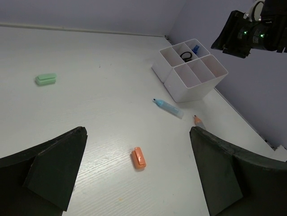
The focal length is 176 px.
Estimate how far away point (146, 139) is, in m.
0.432
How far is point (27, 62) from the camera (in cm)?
43.8
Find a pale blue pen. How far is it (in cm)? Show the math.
Location: (168, 108)
Opposite edges: (153, 99), (183, 115)
Size in pixels = √((183 - 153)² + (115 - 99)²) = 34 px
True size ≈ 10.4 cm
Depth = focal length · true size / size in pixels = 176 · 10.4 / 34 = 53.8 cm
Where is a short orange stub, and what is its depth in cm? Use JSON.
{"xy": [138, 157], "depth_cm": 37.2}
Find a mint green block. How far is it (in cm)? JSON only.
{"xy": [46, 79], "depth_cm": 41.2}
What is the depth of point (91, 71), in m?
0.511
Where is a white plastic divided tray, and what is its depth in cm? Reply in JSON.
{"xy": [193, 90], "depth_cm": 55.0}
